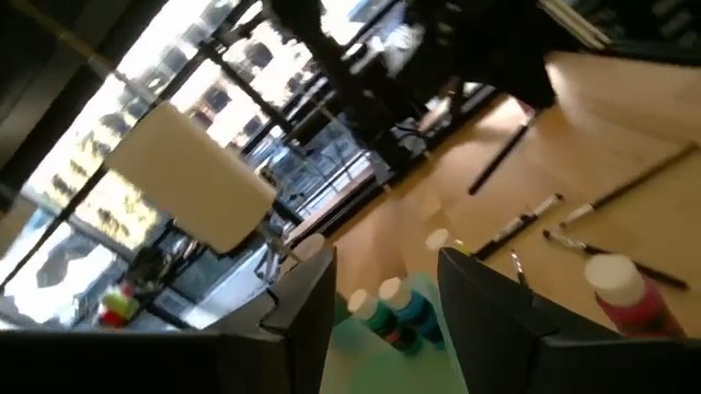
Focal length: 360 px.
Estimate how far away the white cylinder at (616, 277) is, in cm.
20.3
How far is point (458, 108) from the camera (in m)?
0.69
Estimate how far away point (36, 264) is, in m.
3.58
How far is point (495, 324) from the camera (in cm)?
7.0
